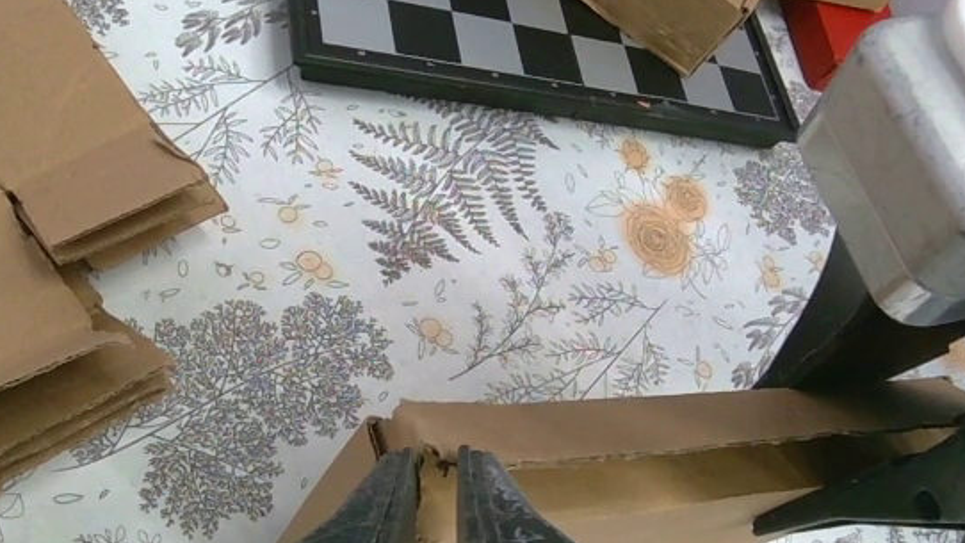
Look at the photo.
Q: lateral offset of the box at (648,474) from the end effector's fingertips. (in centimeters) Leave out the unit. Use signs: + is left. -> -5.2
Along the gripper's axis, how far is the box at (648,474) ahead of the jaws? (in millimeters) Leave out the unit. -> 22
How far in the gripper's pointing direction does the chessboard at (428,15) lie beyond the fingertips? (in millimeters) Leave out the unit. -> 305
